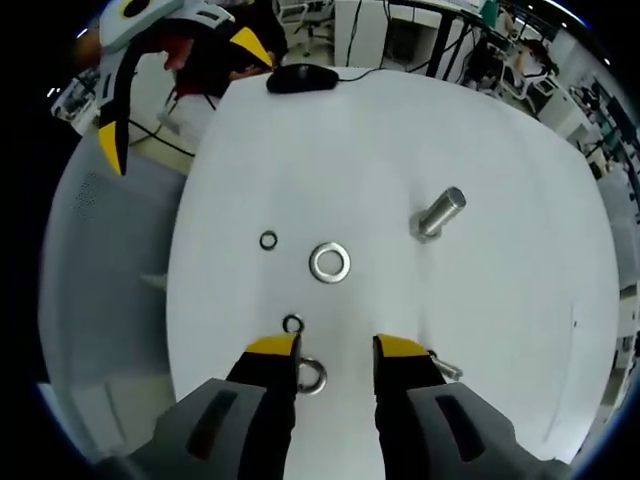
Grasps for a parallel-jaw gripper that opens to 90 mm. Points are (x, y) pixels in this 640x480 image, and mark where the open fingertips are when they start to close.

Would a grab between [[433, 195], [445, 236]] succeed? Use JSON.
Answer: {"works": true}

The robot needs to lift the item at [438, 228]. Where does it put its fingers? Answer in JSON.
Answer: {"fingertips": [[422, 195], [454, 233]]}

